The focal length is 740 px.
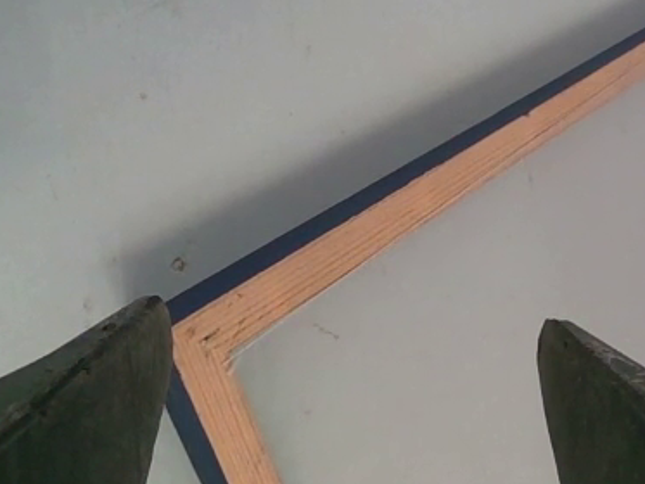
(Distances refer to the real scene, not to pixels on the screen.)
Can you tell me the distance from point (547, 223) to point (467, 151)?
0.084 m

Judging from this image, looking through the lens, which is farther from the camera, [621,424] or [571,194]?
[571,194]

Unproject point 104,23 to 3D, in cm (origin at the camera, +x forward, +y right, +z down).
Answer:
(18.9, -5.4, -5.5)

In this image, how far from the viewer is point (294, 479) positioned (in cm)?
23.5

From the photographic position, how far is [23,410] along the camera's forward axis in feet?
0.310

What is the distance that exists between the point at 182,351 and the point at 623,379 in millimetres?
115

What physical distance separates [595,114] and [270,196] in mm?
194

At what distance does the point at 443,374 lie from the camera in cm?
28.1

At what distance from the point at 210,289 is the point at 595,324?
0.733 ft

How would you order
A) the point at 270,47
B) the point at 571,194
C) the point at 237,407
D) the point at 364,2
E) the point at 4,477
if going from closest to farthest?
the point at 4,477
the point at 237,407
the point at 270,47
the point at 364,2
the point at 571,194

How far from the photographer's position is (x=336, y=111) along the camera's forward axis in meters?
0.240

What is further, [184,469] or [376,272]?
[376,272]

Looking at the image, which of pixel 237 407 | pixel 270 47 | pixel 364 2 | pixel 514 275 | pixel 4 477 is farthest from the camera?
pixel 514 275

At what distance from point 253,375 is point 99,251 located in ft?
0.201

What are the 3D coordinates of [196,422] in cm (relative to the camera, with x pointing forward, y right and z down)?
(19.5, -3.3, 4.7)

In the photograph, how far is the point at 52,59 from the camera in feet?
0.595

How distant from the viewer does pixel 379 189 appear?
0.799 feet

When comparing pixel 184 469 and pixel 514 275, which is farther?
pixel 514 275

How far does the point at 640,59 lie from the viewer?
33.8cm

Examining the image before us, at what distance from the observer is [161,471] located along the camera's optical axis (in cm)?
20.5

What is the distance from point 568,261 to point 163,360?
0.236 m

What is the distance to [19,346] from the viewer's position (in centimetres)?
17.9

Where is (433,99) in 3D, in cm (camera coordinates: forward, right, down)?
(27.0, 4.1, -5.2)
